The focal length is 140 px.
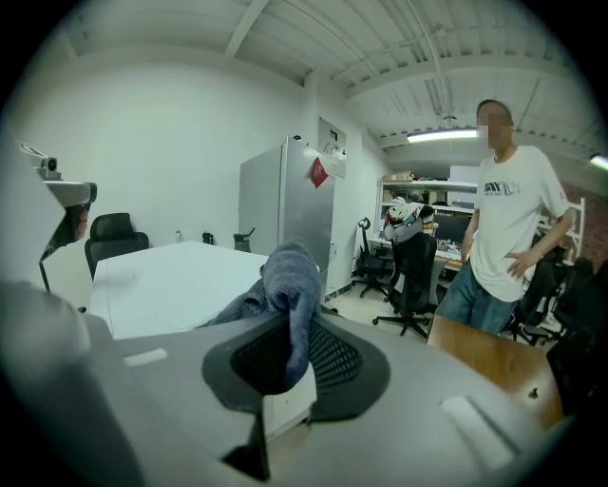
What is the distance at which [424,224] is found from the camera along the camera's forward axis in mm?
907

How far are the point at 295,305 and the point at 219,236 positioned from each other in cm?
122.7

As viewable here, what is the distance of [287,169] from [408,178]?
2634 millimetres

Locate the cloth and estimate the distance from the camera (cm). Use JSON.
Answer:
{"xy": [291, 277], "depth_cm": 10.0}

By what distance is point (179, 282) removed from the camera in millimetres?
171

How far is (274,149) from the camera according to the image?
2.396ft

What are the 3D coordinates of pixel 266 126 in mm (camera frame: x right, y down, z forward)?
(-352, -1104, 1139)

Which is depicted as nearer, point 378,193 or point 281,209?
point 281,209

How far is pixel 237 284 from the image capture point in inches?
7.61

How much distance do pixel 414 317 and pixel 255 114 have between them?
2.665 metres

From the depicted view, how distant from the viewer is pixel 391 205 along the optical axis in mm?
2576

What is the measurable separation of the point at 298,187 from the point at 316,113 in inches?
44.42

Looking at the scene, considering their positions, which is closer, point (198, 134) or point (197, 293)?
point (197, 293)

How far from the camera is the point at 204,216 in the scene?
998 mm

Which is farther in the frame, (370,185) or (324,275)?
(370,185)

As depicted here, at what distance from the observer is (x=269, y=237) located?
83.3 centimetres

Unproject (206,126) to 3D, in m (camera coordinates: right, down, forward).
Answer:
(-0.772, -0.912, 0.834)

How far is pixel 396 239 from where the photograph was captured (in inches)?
37.09
